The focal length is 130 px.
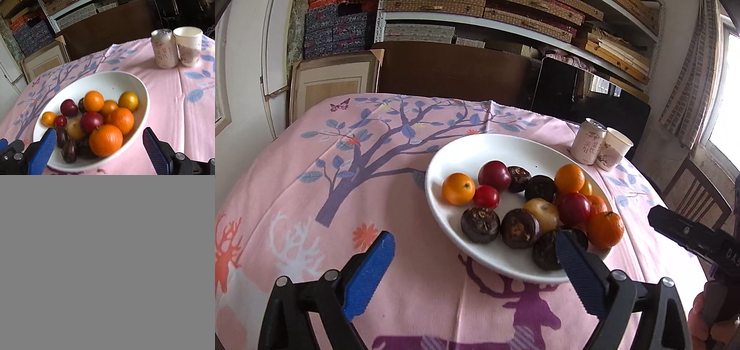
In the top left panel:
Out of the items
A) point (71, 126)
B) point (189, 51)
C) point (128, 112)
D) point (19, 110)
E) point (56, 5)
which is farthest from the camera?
point (56, 5)

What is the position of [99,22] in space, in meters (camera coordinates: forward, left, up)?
(1.024, 0.058, 0.542)

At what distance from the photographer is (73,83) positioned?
1.179 ft

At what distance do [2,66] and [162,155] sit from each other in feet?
5.268

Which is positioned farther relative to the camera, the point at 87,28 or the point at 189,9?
the point at 87,28

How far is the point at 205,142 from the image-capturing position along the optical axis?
14.0 cm

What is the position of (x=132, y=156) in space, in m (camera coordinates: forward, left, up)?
(0.180, -0.039, -0.103)

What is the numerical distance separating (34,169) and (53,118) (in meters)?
0.227

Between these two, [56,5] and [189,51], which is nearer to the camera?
[189,51]

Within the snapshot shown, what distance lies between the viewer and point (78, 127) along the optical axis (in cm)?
21.6

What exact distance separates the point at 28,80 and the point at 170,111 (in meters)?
1.563

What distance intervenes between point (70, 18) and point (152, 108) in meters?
1.158

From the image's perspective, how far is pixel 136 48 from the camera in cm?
46.4

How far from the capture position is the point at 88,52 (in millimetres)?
1178

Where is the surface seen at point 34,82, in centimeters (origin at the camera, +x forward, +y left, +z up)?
(63.2, 38.4, 2.8)

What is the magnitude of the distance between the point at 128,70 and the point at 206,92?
0.222 meters

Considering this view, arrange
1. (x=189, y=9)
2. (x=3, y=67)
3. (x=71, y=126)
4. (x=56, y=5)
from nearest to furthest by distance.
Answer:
(x=71, y=126)
(x=189, y=9)
(x=56, y=5)
(x=3, y=67)

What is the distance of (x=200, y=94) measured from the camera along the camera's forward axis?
206mm

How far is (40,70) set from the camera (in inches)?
51.13

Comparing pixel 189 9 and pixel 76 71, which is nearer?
pixel 76 71

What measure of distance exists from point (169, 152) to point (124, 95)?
16.1 cm

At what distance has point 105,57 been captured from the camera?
492 mm

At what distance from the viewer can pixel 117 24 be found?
3.285 feet
